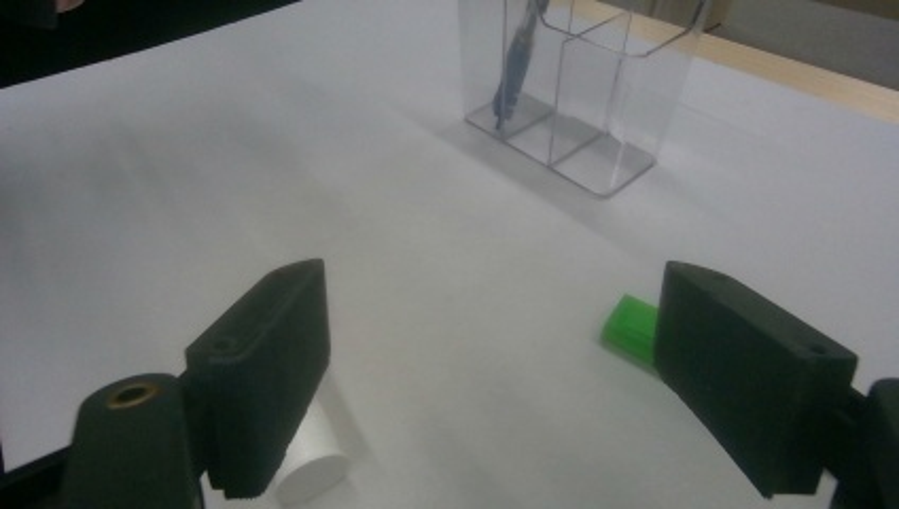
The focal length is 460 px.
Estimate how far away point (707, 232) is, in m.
0.249
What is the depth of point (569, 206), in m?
0.268
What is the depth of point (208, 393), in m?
0.062
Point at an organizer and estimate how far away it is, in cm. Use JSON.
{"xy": [575, 64], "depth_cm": 23.2}
